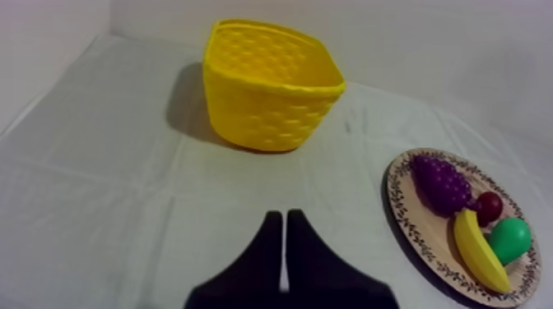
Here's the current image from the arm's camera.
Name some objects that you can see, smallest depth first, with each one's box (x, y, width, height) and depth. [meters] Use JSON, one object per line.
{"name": "yellow banana", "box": [453, 209, 57, 84], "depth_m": 0.345}
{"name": "green toy pear", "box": [489, 217, 43, 48], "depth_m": 0.350}
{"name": "yellow plastic basket", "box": [203, 20, 143, 131], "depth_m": 0.356}
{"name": "patterned plate", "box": [387, 149, 154, 158], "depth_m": 0.388}
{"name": "purple grape bunch", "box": [411, 154, 62, 63], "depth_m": 0.409}
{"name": "red toy fruit", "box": [476, 191, 27, 36], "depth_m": 0.413}

